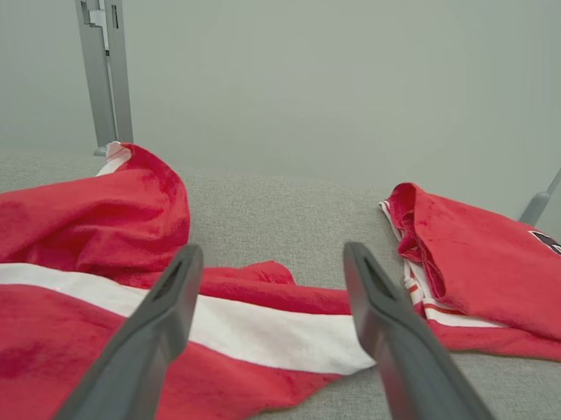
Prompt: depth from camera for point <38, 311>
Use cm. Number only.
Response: 16

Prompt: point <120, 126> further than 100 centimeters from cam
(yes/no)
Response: No.

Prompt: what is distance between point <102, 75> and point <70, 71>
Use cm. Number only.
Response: 6

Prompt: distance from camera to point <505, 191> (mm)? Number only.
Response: 837

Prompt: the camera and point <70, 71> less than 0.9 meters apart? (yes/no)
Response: Yes.

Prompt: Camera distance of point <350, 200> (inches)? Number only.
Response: 16

